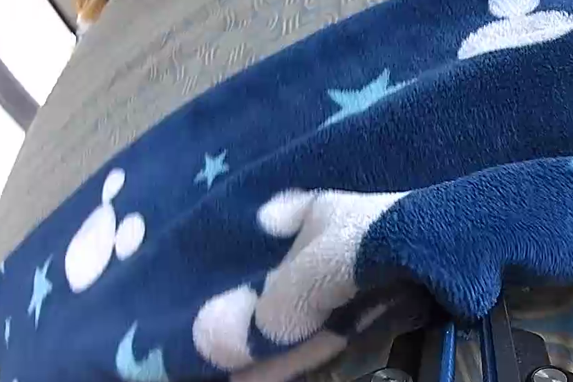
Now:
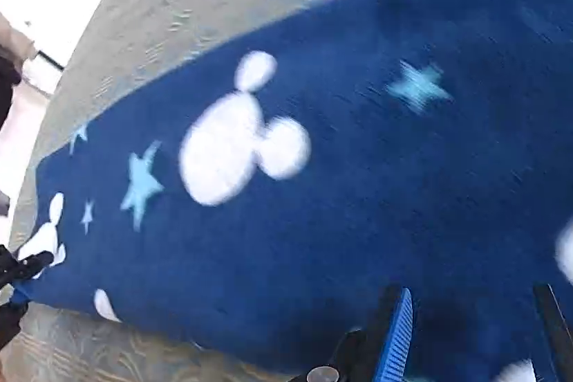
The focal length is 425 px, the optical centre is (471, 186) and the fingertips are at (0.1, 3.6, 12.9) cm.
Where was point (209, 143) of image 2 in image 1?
[83, 246]
